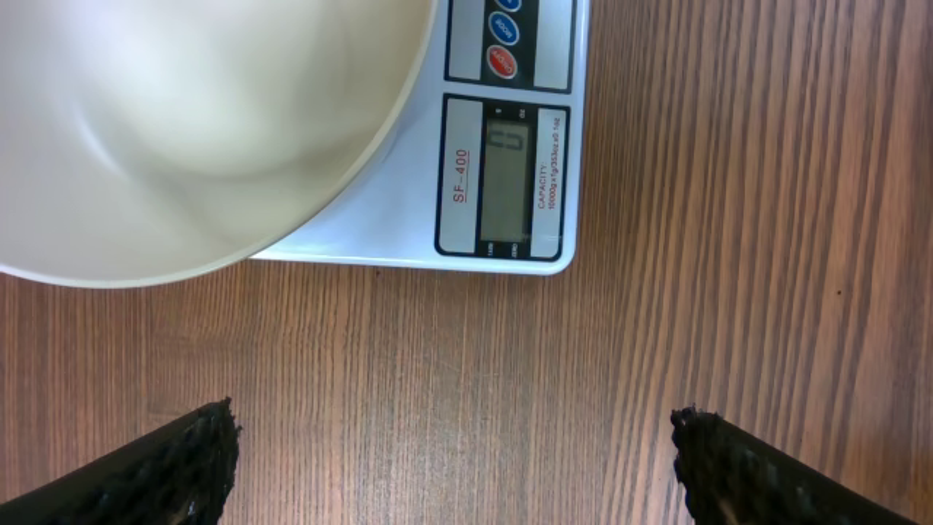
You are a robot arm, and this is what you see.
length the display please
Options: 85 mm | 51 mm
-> 51 mm
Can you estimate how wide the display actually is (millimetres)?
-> 19 mm
